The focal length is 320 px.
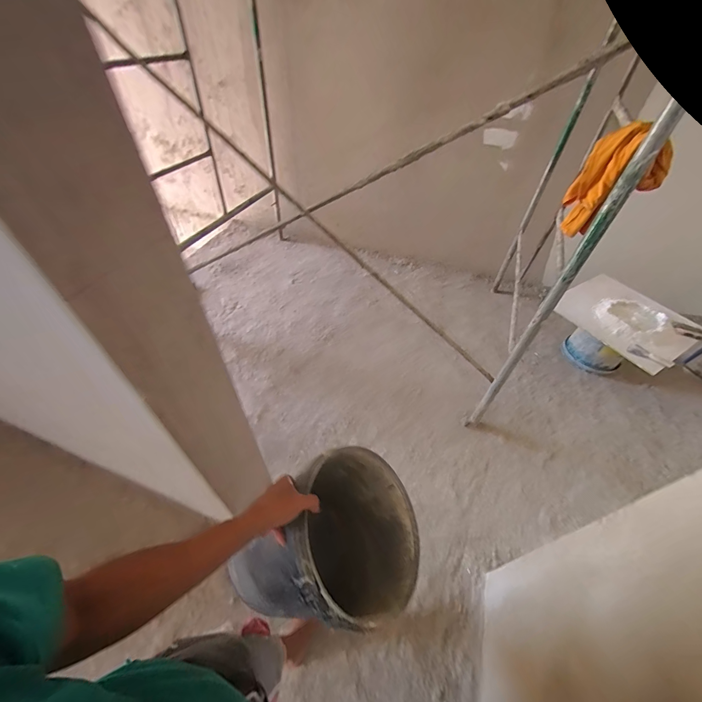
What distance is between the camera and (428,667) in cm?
105.9

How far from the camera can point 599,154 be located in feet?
2.82

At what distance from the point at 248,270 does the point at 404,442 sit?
1.99 meters

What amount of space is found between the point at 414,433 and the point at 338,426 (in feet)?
1.29

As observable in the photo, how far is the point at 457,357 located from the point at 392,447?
76.1cm

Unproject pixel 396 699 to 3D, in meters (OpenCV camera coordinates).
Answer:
(0.142, 1.096, 1.016)

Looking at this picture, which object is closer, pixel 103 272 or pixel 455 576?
pixel 103 272

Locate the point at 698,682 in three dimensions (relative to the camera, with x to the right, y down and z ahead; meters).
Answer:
(0.471, 0.451, 0.439)

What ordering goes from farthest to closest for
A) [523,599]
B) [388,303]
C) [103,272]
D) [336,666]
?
[388,303], [336,666], [523,599], [103,272]

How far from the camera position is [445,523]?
1364 mm

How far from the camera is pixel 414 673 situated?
105.0 centimetres

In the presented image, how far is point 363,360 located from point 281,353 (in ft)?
1.69

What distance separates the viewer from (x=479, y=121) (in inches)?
34.69

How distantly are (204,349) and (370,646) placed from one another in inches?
44.95

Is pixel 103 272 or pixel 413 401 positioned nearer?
pixel 103 272

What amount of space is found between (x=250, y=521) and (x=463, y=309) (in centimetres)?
215.5

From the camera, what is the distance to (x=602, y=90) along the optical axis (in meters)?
1.62

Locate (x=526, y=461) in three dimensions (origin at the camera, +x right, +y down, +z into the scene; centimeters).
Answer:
(84.8, 53.5, 156.3)

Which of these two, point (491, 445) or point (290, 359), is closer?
point (491, 445)

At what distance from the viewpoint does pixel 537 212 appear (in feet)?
6.89

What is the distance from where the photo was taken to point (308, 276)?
2.63 metres

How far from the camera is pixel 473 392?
1878 millimetres

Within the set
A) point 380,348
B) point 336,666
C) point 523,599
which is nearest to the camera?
point 523,599
